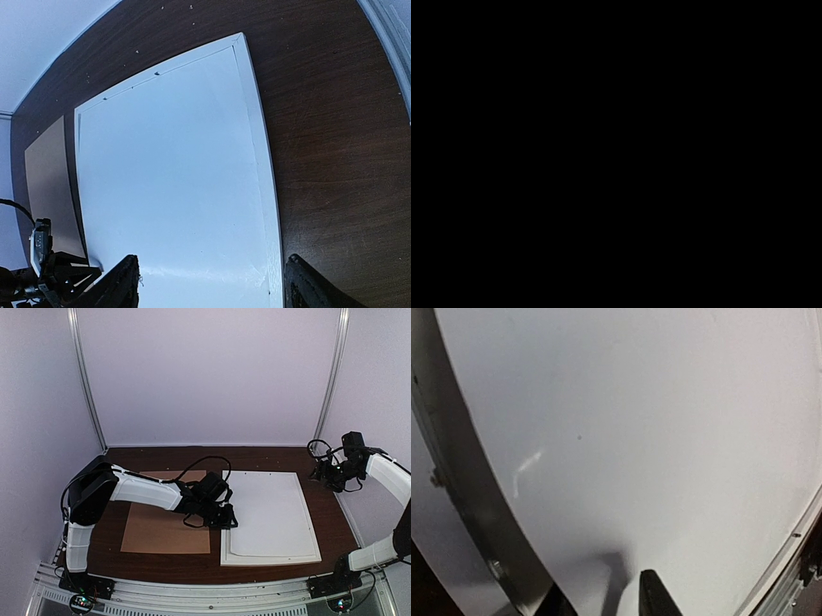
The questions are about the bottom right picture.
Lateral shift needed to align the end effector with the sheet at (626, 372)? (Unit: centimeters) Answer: right: 0.6 cm
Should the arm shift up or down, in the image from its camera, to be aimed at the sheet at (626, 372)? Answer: up
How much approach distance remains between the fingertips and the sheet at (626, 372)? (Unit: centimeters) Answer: 4.7 cm
